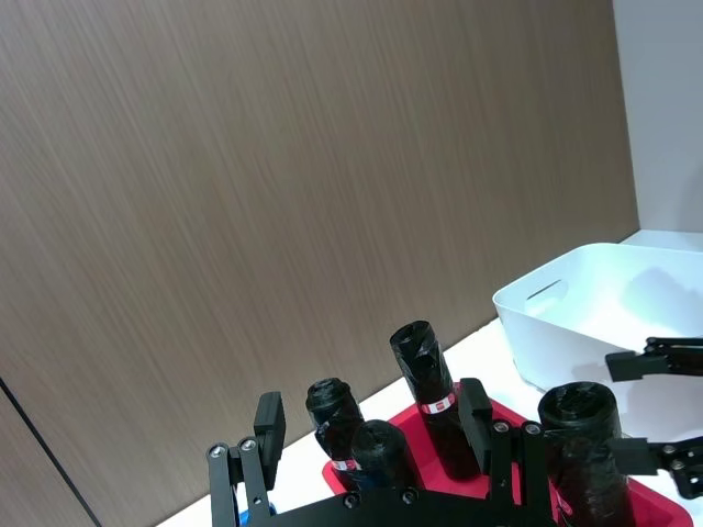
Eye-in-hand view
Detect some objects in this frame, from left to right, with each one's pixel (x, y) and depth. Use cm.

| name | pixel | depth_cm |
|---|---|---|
| black wrapped bottle | [336, 416] | 36.5 |
| black wrapped bottle | [381, 452] | 28.0 |
| black wrapped bottle | [415, 346] | 39.8 |
| white plastic bin | [560, 320] | 58.5 |
| black wrapped bottle | [578, 419] | 25.7 |
| red tray | [651, 509] | 29.1 |

